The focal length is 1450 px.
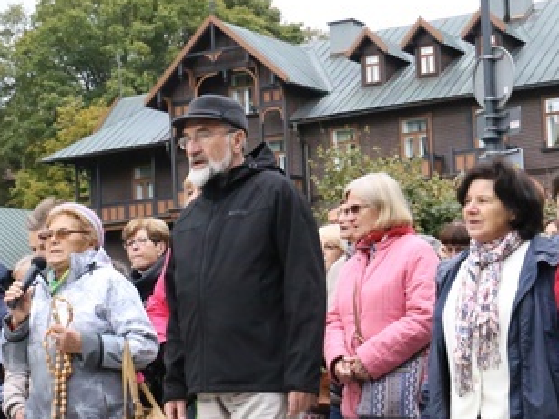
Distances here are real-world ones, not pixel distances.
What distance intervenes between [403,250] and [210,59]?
45.7 m

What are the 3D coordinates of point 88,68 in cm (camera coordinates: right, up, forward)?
(-858, 633, 6613)

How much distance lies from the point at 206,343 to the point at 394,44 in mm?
46123

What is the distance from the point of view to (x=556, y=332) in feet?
19.0

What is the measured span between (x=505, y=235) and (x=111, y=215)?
169 feet

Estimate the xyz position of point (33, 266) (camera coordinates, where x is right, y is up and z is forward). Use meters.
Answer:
(-1.31, -0.31, 7.81)

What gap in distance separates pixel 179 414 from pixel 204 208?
2.99 feet

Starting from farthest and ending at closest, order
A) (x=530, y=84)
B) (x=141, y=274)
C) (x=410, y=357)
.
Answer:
(x=530, y=84), (x=141, y=274), (x=410, y=357)

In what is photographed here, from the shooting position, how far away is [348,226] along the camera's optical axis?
759 cm

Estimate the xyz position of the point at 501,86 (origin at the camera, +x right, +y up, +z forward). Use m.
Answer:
(2.72, 1.50, 17.71)

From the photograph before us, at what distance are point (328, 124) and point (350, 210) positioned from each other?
143 feet

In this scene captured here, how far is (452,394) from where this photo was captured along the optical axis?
236 inches

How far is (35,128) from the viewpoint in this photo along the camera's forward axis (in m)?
65.6

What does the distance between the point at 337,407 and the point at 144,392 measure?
173 centimetres

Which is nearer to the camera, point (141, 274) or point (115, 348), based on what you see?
point (115, 348)

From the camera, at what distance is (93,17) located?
211ft

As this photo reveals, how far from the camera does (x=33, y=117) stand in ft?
215

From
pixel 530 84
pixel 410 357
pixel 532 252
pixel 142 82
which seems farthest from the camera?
pixel 142 82

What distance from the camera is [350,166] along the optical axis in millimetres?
39661

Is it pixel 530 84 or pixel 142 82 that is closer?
pixel 530 84

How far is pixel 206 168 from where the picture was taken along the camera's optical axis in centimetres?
637

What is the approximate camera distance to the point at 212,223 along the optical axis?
630cm

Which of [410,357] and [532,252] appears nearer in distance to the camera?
[532,252]
